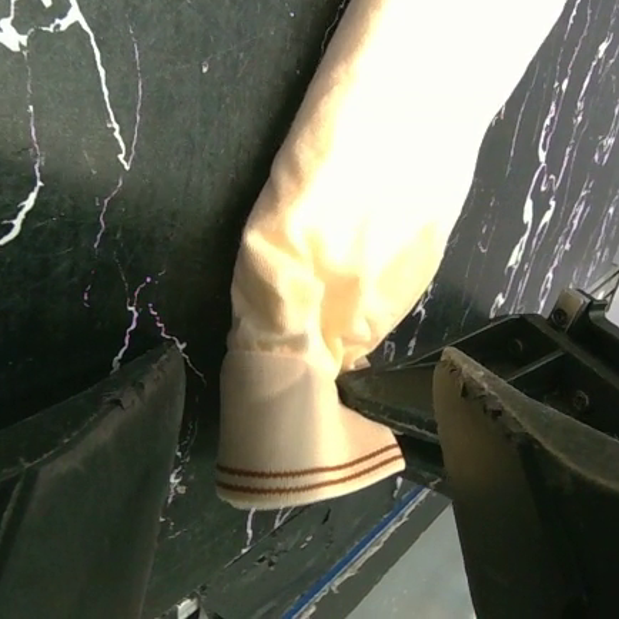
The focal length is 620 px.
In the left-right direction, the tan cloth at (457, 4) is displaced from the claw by 41mm to the right.
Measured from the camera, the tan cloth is 166mm away.
